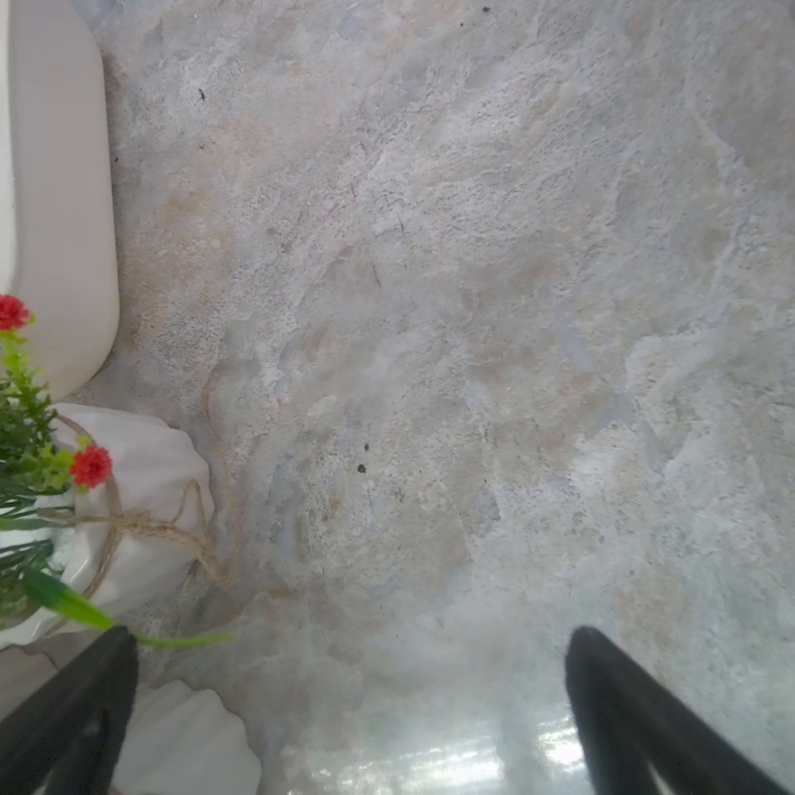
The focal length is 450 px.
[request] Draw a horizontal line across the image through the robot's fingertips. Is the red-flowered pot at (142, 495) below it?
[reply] No.
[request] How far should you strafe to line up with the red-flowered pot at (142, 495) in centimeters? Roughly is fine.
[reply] For the red-flowered pot at (142, 495): 10 centimeters to the left.
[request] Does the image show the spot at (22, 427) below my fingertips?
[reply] No.
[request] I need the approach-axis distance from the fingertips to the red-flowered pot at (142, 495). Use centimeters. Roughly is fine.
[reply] 9 centimeters or so.
